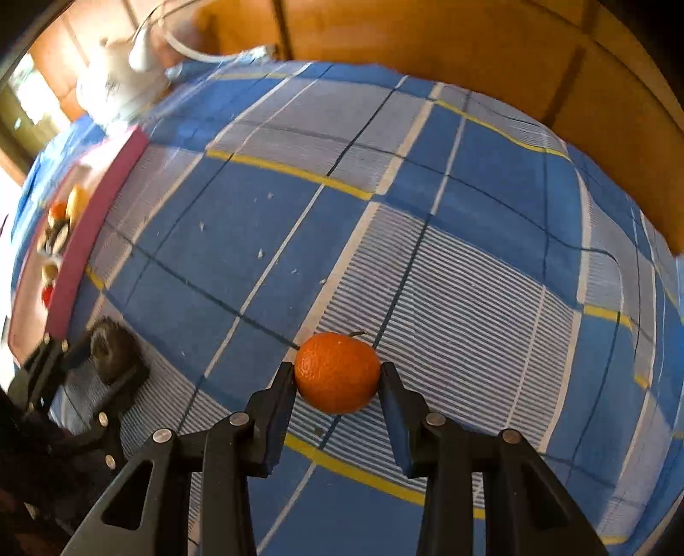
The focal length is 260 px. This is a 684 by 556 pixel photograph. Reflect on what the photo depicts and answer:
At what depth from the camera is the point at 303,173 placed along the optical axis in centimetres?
18.0

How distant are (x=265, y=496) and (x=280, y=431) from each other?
73 mm

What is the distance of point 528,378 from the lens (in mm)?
126

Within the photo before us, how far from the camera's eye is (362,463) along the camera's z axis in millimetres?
118

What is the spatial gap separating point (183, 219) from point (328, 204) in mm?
117

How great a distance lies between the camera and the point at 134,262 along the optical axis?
167mm

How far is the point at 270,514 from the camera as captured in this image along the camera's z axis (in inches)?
4.24

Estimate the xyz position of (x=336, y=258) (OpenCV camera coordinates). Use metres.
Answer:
(0.000, -0.024, 0.157)

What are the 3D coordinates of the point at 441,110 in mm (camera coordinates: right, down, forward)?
(105, -187, 198)

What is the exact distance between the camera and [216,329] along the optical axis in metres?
0.147

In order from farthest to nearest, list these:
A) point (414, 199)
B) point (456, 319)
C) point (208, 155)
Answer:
point (208, 155), point (414, 199), point (456, 319)

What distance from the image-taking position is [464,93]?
8.13 inches

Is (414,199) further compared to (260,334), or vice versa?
(414,199)

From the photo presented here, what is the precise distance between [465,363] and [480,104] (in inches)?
11.03

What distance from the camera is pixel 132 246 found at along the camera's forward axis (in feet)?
0.566

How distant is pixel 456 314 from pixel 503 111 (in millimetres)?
266

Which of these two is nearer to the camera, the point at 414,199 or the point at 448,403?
the point at 448,403

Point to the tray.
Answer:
(81,240)
